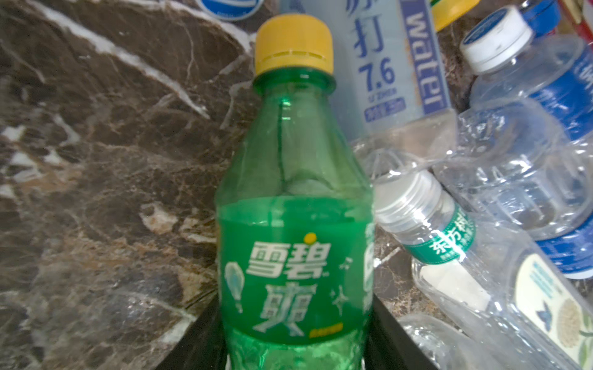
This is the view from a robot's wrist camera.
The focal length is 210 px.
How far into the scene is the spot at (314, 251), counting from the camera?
5.7 centimeters
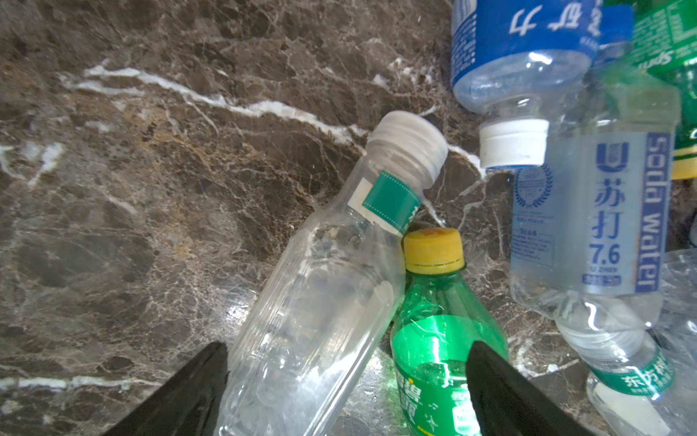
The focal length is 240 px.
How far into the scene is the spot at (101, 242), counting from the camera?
14.0 centimeters
